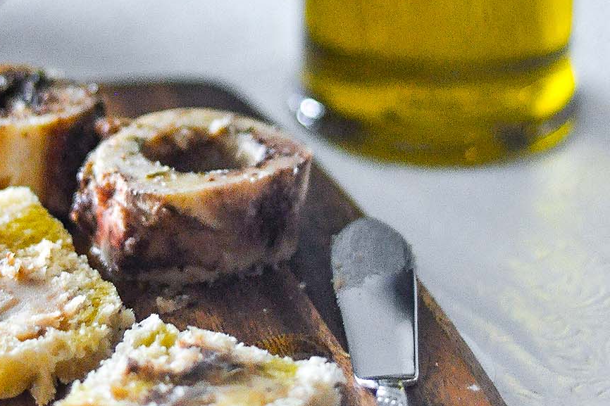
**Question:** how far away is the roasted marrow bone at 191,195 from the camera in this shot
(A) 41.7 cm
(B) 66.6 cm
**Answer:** (B)

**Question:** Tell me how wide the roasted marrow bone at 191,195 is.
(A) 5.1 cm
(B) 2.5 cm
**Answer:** (A)

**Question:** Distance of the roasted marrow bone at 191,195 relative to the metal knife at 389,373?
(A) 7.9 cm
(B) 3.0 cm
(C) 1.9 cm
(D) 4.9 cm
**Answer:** (A)

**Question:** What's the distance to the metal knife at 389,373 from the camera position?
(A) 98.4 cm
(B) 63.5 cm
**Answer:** (B)

